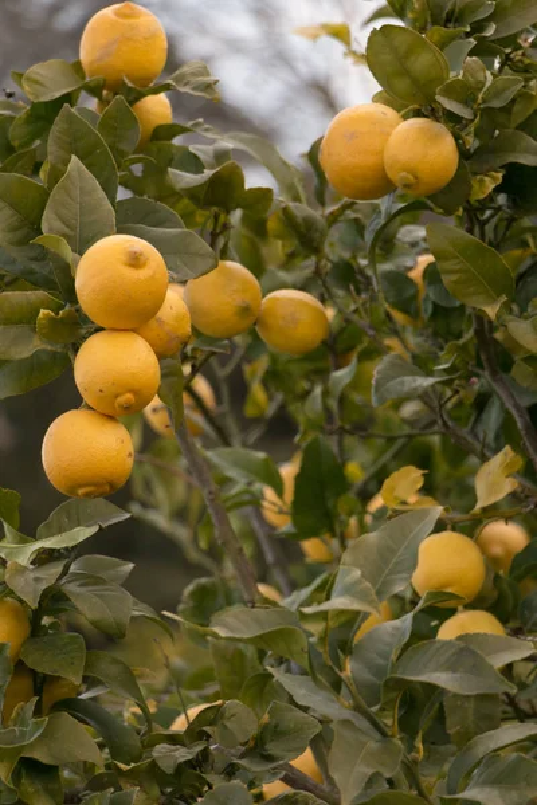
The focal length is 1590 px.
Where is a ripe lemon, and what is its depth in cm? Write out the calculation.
Pixel: (359, 150)
Endpoints: (349, 197), (368, 103)
Size in the image = sqrt((368 - 349)^2 + (197 - 103)^2) = 96 px
Actual size ≈ 7.0 cm
Distance = focal length * actual size / size in the image = 1590 * 7.0 / 96 = 115.9 cm
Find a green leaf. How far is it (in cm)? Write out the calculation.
Pixel: (450, 668)
Endpoints: (400, 659), (513, 686)
Size in the image = sqrt((513 - 400)^2 + (686 - 659)^2) = 116 px
Actual size ≈ 7.4 cm
Distance = focal length * actual size / size in the image = 1590 * 7.4 / 116 = 101.4 cm
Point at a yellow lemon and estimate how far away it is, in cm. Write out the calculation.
Pixel: (121, 282)
Endpoints: (108, 326), (133, 236)
Size in the image = sqrt((133 - 108)^2 + (326 - 236)^2) = 93 px
Actual size ≈ 5.9 cm
Distance = focal length * actual size / size in the image = 1590 * 5.9 / 93 = 100.9 cm
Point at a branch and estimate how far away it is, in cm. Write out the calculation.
Pixel: (218, 514)
Endpoints: (180, 424), (253, 605)
Size in the image = sqrt((253 - 180)^2 + (605 - 424)^2) = 195 px
Actual size ≈ 16.3 cm
Distance = focal length * actual size / size in the image = 1590 * 16.3 / 195 = 132.9 cm
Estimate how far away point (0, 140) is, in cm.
125.2
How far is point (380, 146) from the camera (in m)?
1.151
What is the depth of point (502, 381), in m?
1.260
